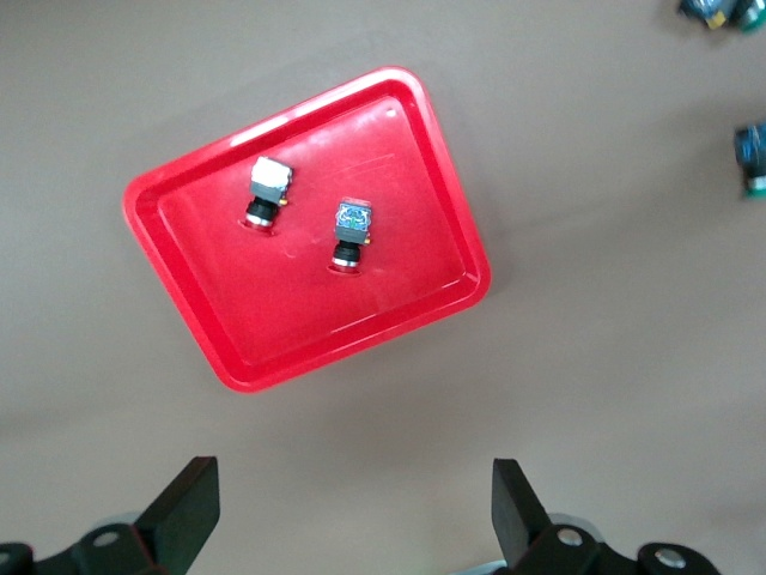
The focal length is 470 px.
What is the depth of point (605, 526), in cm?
65.1
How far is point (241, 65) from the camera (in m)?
0.465
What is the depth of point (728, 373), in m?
0.588
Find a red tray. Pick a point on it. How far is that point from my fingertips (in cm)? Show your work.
Where the fingertips would meet: pixel (357, 468), depth ≈ 16.4 cm
Red tray: pixel (395, 312), depth ≈ 54.2 cm
Ahead = object depth − fingertip depth = 54.2 − 16.4 = 37.8 cm
Right of the fingertips ≈ 2.1 cm
Down from the fingertips ≈ -4.0 cm
Total distance = √(ahead² + right² + down²) = √(37.8² + 2.1² + (-4.0)²) = 38.1 cm
